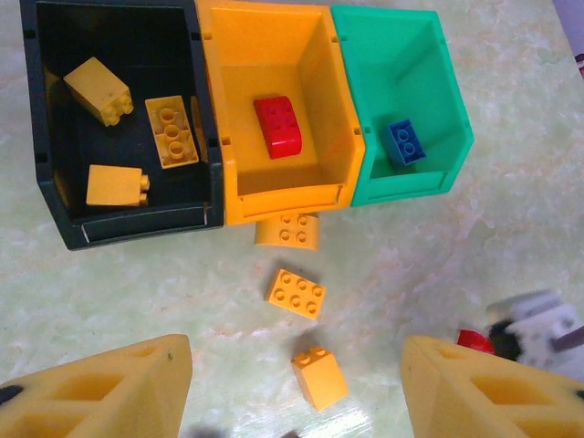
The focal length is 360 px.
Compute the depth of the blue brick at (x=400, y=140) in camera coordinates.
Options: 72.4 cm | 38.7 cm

38.7 cm

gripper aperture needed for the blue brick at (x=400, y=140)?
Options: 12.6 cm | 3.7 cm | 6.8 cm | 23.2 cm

3.7 cm

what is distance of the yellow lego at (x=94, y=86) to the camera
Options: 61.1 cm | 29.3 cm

29.3 cm

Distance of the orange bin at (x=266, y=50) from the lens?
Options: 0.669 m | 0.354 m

0.354 m

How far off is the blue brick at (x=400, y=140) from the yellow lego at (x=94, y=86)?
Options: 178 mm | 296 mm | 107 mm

296 mm

